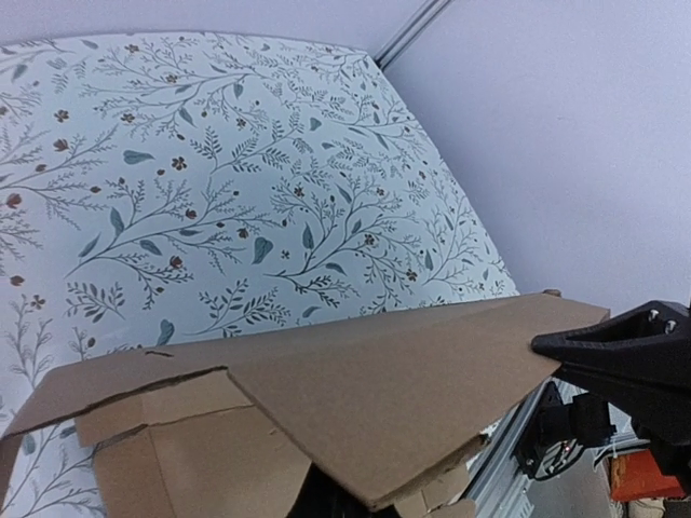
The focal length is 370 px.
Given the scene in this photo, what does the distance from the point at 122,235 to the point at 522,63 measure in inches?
27.25

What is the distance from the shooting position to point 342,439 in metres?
0.083

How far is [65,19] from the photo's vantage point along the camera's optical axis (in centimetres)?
29.4

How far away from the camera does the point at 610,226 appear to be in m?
0.548

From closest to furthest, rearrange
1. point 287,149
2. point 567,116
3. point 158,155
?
1. point 158,155
2. point 287,149
3. point 567,116

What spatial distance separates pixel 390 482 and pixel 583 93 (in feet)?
2.284

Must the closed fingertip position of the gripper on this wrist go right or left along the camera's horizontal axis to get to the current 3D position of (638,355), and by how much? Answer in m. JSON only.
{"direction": "right", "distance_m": 0.110}

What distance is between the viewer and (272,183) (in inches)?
16.05

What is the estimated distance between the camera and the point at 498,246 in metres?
0.717

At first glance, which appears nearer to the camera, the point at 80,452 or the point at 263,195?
the point at 80,452

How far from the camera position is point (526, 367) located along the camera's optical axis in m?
0.123

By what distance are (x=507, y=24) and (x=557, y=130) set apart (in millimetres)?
225

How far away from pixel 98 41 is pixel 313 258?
1.278ft

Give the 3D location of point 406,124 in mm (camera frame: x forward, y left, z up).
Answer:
(652, -120, 241)

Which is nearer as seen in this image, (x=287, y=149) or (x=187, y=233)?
(x=187, y=233)

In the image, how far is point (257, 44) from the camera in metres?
0.506

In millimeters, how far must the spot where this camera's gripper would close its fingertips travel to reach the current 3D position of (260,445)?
223

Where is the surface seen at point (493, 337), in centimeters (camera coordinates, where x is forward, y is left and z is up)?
(15.9, -7.1, -3.9)

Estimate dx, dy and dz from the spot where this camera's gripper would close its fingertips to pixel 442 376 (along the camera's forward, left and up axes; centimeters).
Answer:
(2.7, -3.4, 1.0)

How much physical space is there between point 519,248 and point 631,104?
361mm

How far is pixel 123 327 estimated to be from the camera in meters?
0.256

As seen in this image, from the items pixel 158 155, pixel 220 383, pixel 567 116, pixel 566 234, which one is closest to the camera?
pixel 220 383

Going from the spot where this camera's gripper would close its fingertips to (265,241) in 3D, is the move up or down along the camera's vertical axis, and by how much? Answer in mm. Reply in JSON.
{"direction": "up", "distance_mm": 65}

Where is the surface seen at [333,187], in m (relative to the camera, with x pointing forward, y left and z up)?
(0.463, 0.012, 0.084)

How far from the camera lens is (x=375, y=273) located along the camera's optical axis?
1.450 ft

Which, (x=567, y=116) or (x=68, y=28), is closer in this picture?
(x=68, y=28)

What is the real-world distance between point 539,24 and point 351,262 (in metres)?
0.566
